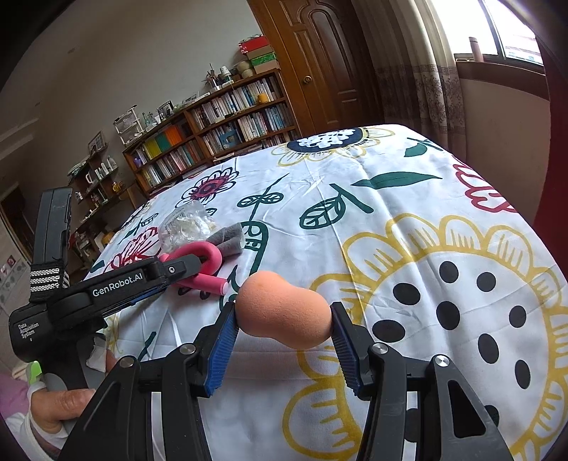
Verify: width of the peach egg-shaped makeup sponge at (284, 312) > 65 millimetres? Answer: Nope
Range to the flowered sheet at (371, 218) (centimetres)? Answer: 19.4 centimetres
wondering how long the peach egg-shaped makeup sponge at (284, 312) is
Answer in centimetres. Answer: 5.0 centimetres
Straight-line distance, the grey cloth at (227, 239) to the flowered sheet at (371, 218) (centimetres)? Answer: 14.3 centimetres
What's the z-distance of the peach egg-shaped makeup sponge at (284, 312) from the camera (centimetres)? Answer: 10.3 centimetres
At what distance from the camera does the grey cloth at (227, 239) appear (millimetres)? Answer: 218 millimetres
